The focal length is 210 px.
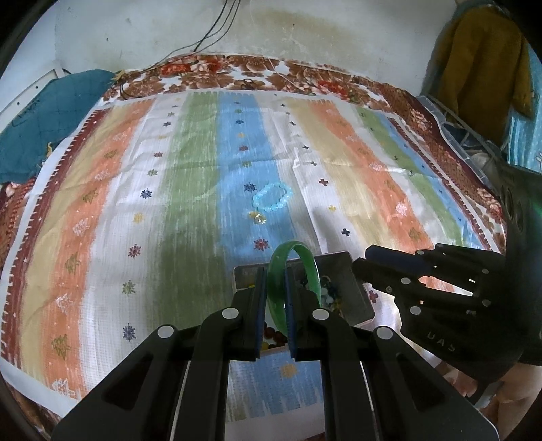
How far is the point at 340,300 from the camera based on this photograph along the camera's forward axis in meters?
0.254

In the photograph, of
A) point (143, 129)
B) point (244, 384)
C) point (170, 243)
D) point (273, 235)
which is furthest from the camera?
point (143, 129)

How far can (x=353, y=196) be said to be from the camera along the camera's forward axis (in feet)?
1.282

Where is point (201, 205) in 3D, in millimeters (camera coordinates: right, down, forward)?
(-119, -31, 322)

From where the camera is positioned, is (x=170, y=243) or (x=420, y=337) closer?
(x=420, y=337)

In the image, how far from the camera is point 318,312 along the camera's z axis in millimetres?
77

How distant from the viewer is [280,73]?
713 millimetres

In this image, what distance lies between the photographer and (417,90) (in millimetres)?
899

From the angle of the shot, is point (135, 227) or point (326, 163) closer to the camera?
point (135, 227)

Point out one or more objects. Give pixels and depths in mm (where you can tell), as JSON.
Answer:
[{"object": "pale blue bead bracelet", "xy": [272, 198]}, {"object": "beaded metal tray", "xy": [352, 291], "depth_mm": 230}, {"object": "gold trinket", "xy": [259, 218], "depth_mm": 325}]

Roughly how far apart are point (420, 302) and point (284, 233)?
0.235 metres

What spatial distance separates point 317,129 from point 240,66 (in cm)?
51.8

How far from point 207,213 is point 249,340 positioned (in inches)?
10.69

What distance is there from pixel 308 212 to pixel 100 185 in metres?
0.408

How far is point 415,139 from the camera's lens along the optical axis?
728mm

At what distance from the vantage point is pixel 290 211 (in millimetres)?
343

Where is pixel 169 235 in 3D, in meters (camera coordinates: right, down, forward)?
(-0.152, 0.017, 0.274)

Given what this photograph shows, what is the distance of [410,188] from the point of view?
46.3 cm
